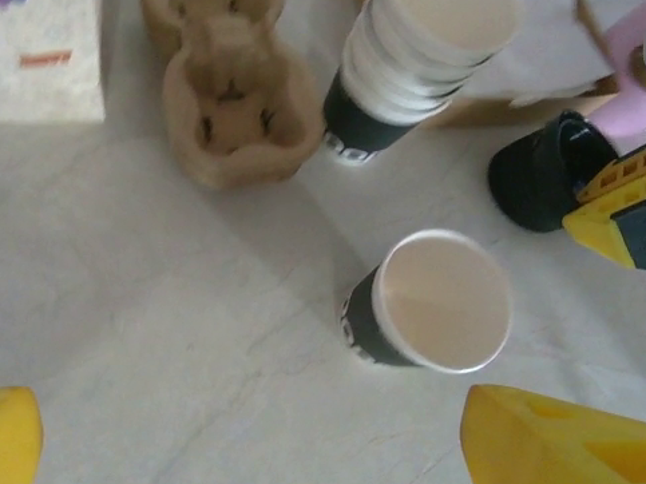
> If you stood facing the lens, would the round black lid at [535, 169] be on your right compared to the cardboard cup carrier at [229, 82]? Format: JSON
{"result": "no"}
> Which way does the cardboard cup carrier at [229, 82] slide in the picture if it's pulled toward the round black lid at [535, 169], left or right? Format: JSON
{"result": "right"}
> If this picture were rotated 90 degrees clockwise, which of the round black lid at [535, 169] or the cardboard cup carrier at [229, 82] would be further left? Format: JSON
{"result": "the round black lid"}
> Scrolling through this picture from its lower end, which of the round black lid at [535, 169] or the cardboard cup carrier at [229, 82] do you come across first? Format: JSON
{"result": "the round black lid"}
